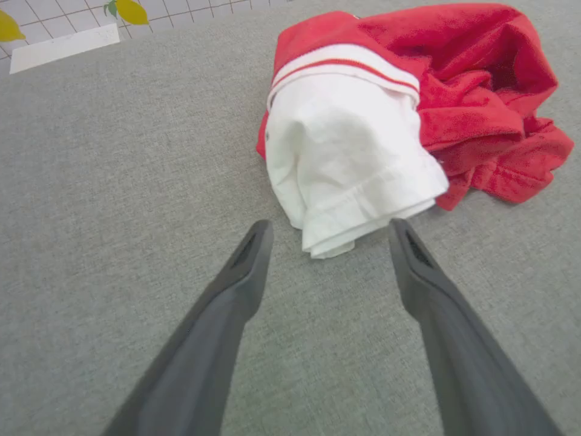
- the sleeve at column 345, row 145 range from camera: 12cm
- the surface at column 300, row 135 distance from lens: 13cm
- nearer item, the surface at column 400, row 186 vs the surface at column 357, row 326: the surface at column 400, row 186
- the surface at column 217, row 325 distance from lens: 7cm
